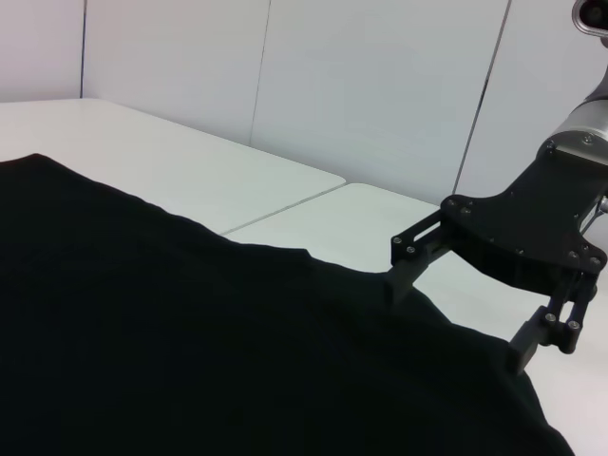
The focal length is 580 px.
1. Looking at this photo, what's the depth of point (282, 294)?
Depth: 0.523 m.
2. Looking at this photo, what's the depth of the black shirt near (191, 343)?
Depth: 0.442 m.
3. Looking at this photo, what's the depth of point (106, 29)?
Depth: 1.138 m.
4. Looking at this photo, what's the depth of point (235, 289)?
Depth: 0.531 m.
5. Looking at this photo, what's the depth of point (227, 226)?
Depth: 0.690 m.
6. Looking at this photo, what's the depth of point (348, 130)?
Depth: 0.995 m.
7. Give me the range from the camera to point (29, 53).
1.035 m.
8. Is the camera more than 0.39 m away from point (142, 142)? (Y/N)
Y
